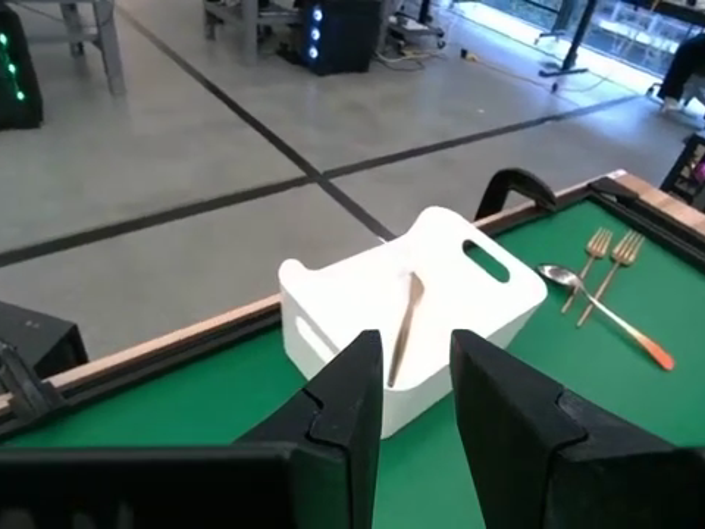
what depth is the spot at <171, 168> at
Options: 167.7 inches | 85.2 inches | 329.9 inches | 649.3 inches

85.2 inches

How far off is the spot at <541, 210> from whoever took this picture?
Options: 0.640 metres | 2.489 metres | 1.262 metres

0.640 metres

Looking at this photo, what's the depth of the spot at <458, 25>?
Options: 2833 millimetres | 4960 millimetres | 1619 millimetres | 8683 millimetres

4960 millimetres

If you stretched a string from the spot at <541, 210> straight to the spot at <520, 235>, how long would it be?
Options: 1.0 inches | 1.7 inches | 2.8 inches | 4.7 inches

2.8 inches

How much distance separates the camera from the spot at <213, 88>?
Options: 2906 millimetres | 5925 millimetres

2906 millimetres

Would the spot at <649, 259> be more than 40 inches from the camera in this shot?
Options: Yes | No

No

